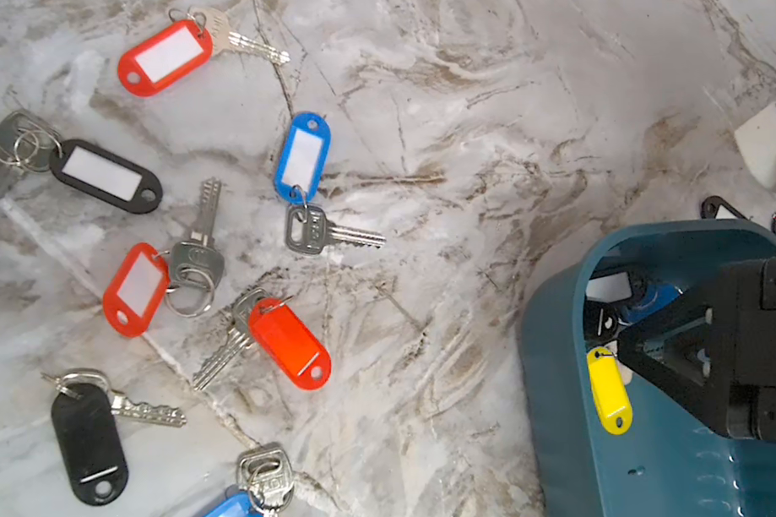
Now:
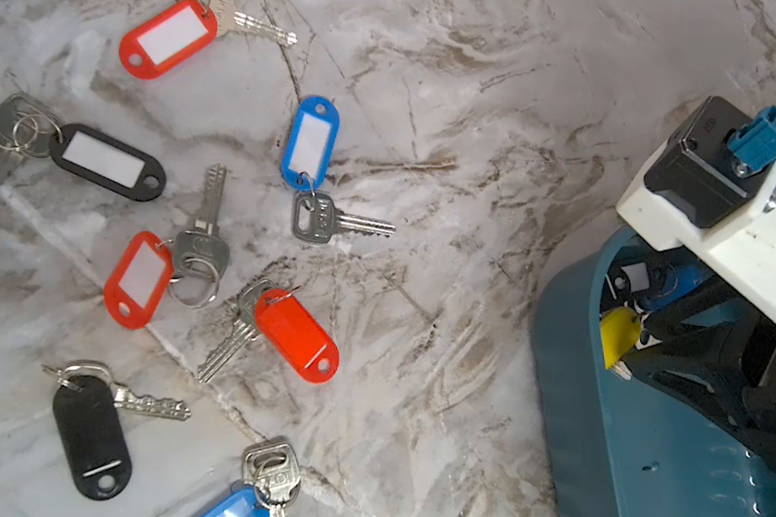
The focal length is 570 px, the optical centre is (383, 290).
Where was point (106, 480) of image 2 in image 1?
[103, 485]
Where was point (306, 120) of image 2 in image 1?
[299, 135]
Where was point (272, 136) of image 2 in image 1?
[265, 151]
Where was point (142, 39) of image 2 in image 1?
[139, 58]
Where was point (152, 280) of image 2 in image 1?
[149, 290]
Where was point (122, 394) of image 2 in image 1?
[119, 401]
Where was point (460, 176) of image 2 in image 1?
[448, 189]
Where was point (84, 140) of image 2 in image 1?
[83, 155]
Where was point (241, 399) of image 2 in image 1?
[235, 406]
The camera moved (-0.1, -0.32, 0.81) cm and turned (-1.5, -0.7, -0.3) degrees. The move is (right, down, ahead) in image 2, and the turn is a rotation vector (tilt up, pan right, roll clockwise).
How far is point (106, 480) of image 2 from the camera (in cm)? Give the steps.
Match in image 1: (103, 485)
Lens distortion: small, but non-square pixels can throw off triangulation
Depth ≈ 23.5 cm
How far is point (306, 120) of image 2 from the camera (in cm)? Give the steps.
Match in image 1: (299, 135)
Lens distortion: small, but non-square pixels can throw off triangulation
Depth ≈ 28.3 cm
